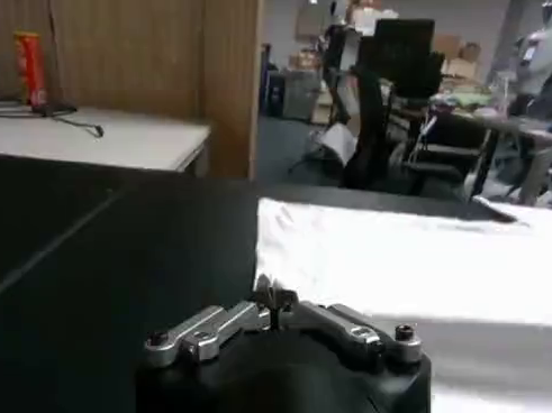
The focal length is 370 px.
Q: How far back from the lens is the point at (323, 162)?
1: 5.9 meters
2: 4.0 meters
3: 8.5 meters
A: 2
Q: Give an estimate of the distance between the point at (116, 167) and the point at (401, 92).
1: 2.2 meters
2: 6.7 meters
3: 3.9 meters
4: 1.3 meters
A: 1
Q: How far away from the viewer does the point at (138, 216) sit?
1: 0.5 meters
2: 0.9 meters
A: 1
